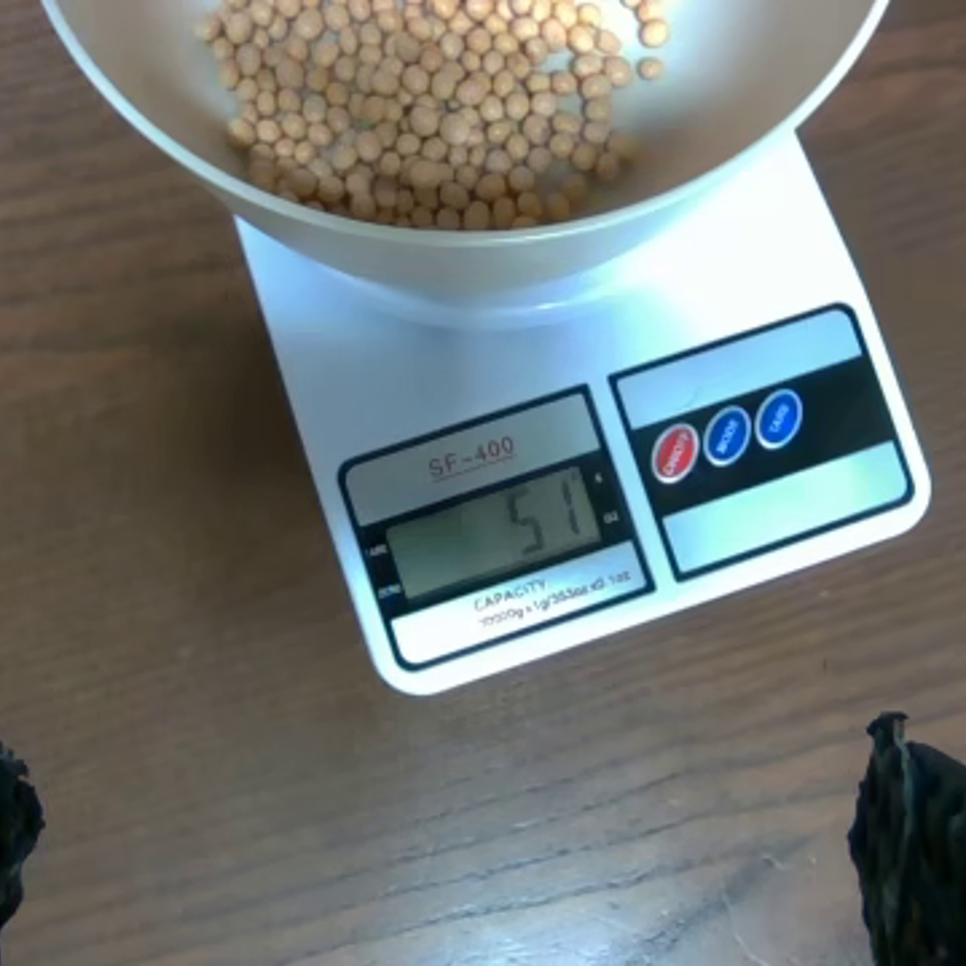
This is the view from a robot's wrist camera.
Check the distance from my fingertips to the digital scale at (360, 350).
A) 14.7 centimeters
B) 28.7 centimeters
A
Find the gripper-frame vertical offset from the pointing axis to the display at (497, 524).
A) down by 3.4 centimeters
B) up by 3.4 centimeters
A
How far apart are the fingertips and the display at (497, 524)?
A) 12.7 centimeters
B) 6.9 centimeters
A
